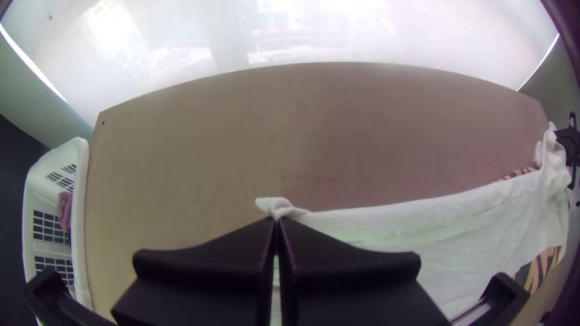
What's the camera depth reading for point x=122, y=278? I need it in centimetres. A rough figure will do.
Approximately 16 centimeters
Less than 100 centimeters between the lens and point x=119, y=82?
Yes
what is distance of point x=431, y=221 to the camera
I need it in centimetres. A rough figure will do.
Approximately 15 centimeters
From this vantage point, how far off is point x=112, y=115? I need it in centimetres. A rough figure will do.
Approximately 23 centimeters
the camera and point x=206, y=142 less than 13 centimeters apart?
No
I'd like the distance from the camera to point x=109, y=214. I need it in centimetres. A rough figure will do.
Approximately 18 centimeters
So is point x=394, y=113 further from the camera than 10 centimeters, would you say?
Yes
